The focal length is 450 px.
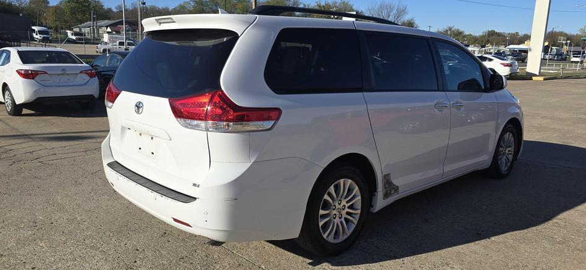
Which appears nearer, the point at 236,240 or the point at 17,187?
the point at 236,240

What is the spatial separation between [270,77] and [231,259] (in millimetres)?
1469

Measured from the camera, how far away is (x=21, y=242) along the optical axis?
363 cm

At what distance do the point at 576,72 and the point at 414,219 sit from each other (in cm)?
4470

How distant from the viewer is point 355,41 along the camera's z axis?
12.1 feet

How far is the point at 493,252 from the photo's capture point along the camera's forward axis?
371 cm

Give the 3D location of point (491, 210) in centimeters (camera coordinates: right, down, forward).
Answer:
(207, 79, 468)

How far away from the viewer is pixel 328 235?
3.46m

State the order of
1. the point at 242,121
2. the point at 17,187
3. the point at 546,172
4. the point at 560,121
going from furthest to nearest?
the point at 560,121, the point at 546,172, the point at 17,187, the point at 242,121

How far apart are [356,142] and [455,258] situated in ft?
4.10

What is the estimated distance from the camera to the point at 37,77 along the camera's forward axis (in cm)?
939

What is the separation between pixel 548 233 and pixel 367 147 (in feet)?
6.65

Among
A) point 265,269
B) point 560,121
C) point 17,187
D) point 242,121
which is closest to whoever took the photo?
point 242,121

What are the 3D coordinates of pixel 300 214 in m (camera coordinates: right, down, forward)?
(0.05, 0.56, 3.14)

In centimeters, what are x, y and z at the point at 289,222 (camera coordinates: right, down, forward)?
(-3, 61, 311)

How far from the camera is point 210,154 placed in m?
2.81

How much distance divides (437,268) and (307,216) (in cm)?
109

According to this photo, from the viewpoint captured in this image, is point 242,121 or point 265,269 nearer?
point 242,121

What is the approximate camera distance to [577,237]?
4063 mm

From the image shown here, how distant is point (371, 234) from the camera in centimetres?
400

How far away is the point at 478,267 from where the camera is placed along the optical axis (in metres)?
3.44

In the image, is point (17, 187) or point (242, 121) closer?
point (242, 121)

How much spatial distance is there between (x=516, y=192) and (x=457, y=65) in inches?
68.6
